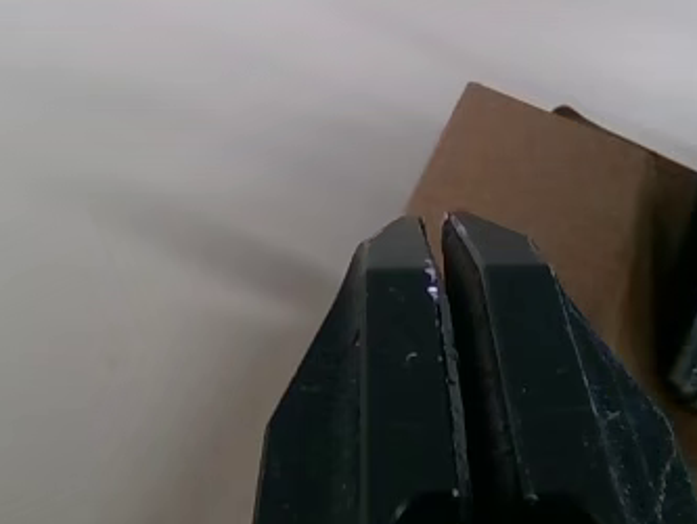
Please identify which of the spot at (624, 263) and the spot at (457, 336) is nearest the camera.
The spot at (457, 336).
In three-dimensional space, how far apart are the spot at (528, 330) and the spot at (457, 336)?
~0.4 in.
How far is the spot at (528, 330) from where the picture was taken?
~2.7 in.
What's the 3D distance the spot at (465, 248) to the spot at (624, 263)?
~2.0 in.
